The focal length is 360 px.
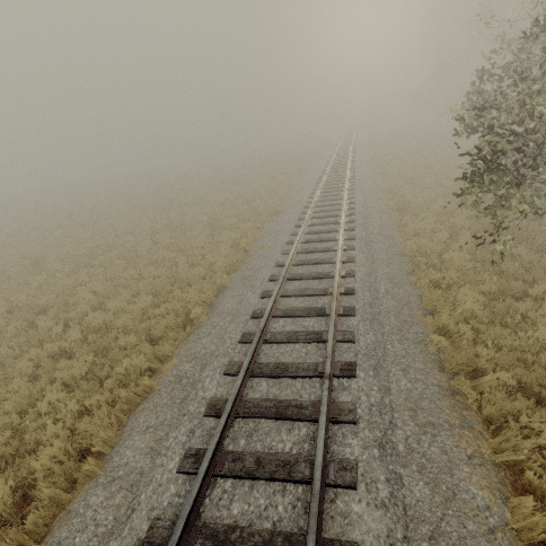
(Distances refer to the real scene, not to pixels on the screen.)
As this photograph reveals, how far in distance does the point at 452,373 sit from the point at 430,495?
2.74 meters

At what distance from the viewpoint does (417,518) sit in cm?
406

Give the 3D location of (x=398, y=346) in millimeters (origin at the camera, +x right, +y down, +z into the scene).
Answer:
(2522, 1498, 7186)

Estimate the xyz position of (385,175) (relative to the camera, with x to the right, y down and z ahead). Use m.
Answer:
(7.27, -6.24, 24.22)

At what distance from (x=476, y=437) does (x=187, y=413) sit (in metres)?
4.58

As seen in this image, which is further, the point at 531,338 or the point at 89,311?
the point at 89,311

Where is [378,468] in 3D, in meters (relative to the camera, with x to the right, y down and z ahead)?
(1.40, 2.60, 4.59)

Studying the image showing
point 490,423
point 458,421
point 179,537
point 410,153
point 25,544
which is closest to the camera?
point 179,537

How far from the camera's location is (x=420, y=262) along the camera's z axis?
35.6 feet

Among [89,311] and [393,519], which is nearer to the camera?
[393,519]

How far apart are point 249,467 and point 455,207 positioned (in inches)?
613

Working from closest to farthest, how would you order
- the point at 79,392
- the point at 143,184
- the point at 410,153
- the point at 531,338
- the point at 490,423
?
the point at 490,423 → the point at 531,338 → the point at 79,392 → the point at 410,153 → the point at 143,184

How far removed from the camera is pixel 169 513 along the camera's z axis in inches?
171

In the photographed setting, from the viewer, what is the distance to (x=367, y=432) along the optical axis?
16.8 ft

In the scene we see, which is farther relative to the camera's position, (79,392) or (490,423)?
(79,392)

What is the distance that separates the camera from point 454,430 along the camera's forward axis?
521 cm

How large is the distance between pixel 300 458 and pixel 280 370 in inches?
79.2

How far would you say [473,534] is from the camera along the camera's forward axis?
3846 mm

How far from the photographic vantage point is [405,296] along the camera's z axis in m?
9.08

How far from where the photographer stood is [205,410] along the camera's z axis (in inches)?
234

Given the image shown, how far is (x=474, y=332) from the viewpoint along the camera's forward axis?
26.3ft
